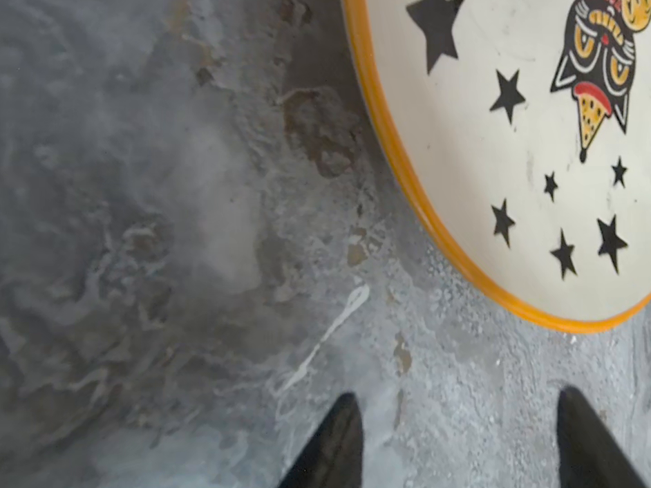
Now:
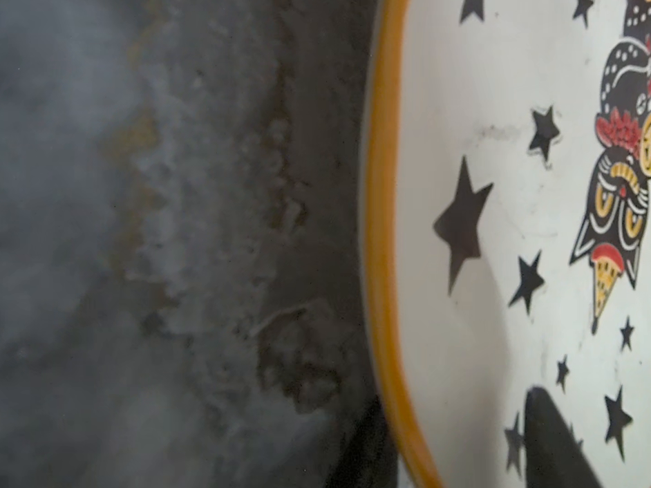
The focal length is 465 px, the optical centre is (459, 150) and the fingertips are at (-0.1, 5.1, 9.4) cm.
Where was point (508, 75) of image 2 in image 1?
out of view
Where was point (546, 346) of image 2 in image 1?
[531, 157]
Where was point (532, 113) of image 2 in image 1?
out of view
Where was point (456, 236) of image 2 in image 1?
[430, 29]
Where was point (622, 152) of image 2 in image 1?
[601, 1]
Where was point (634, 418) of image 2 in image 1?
[629, 244]
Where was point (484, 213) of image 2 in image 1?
[457, 21]
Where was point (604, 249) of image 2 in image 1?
[587, 88]
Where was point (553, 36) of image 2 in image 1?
out of view
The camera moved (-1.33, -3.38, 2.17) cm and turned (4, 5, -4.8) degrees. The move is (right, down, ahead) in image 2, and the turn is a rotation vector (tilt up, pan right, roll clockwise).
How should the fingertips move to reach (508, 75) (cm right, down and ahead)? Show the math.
Same point in image 1: out of view, so can't triangulate
Depth ~ 9.5 cm
Right of the camera = (x - centre x) * depth / focal length = (508 - 459) * 9.5 / 465 = 1.0 cm
Down from the camera = (y - centre y) * depth / focal length = (75 - 150) * 9.5 / 465 = -1.5 cm
Offset = (right, down, depth) - fingertips = (1.0, -1.5, 9.5) - (-0.1, 5.1, 9.4) = (1.1, -6.6, 0.1) cm
Between the fingers? no
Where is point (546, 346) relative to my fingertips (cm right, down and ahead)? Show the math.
Same point in image 1: (531, 157)
Lens distortion: small
With the camera's turn undone = (531, 157) rotated by (-4, -5, 4.8) degrees = (488, 194)
Disparity in y = 194 - 346 = -152 px
Pixels from centre = 194 - 150 = 44 px
Depth = (focal length * move down - pixels from centre * move ahead) / disparity = (465 * (-3.38) - 44 * 2.17) / (-152) = (-1571.7 - 95.48) / (-152) = -1667.18 / (-152) = 11.0 cm
Right of the camera ~ 2.1 cm
Down from the camera ~ 4.3 cm
Offset = (right, down, depth) - fingertips = (2.1, 4.3, 11.0) - (-0.1, 5.1, 9.4) = (2.2, -0.8, 1.6) cm
Between the fingers? no
